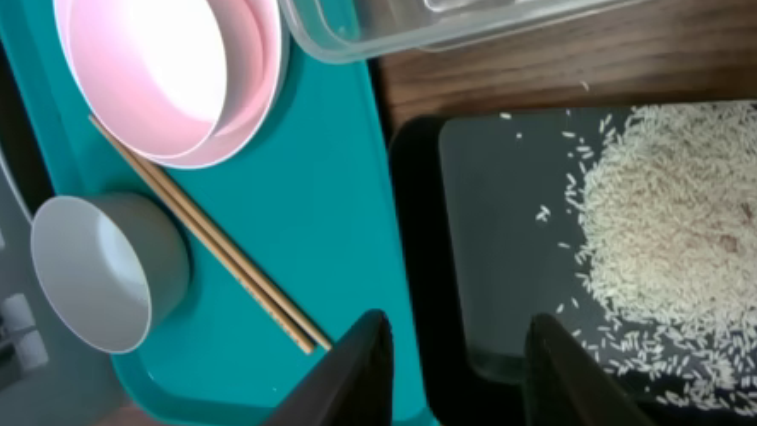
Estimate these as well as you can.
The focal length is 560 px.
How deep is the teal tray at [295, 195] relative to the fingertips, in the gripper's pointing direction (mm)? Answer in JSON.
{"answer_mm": 239}
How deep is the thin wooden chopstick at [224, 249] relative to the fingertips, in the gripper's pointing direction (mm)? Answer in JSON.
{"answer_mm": 248}
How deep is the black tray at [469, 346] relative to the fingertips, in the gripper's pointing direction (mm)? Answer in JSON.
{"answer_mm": 182}
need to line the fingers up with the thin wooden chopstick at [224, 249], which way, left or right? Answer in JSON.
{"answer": "left"}
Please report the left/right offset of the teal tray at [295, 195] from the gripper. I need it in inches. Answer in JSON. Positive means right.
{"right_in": -4.1}
